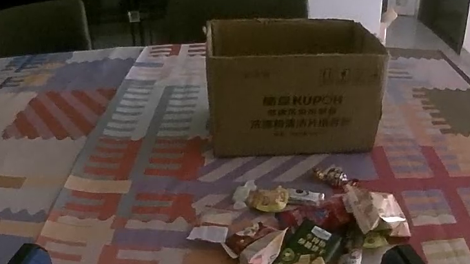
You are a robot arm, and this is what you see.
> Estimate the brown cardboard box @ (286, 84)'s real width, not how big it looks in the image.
22.6 cm
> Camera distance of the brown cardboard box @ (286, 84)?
47.9 cm
